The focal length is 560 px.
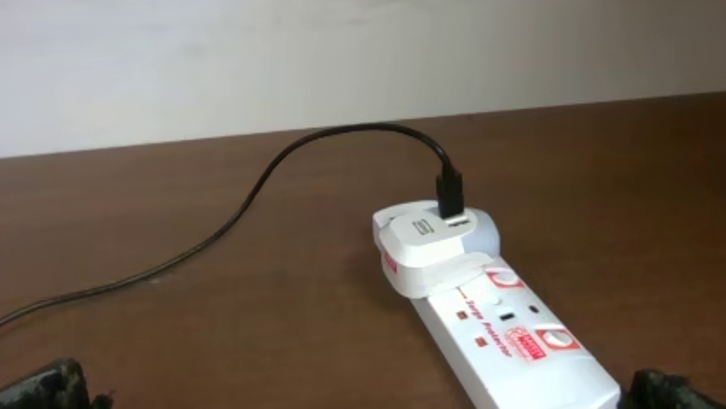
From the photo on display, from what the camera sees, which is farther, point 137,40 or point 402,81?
point 402,81

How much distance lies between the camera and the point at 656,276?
37.3 centimetres

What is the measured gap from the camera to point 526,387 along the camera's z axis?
27.0cm

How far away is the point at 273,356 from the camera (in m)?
0.33

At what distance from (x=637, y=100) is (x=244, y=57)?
1.437 ft

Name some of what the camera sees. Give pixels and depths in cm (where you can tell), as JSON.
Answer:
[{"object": "strip", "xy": [506, 335], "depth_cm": 29.8}, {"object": "cable", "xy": [195, 251]}]

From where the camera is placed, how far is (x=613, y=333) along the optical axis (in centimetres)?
33.1

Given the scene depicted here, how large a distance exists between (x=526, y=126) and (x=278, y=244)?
30.5 centimetres

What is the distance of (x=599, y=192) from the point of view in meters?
0.47

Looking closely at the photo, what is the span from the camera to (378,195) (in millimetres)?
485

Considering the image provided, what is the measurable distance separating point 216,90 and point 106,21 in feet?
0.40

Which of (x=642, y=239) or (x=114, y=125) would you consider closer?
(x=642, y=239)

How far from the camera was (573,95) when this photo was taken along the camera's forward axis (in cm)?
62.5

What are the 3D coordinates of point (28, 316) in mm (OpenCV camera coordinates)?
(-224, 75, 375)

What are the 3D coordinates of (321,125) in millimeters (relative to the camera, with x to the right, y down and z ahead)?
(-45, -87, 614)

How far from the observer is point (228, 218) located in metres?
0.47

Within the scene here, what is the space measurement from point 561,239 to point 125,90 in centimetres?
44.6

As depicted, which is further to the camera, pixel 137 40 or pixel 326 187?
pixel 137 40
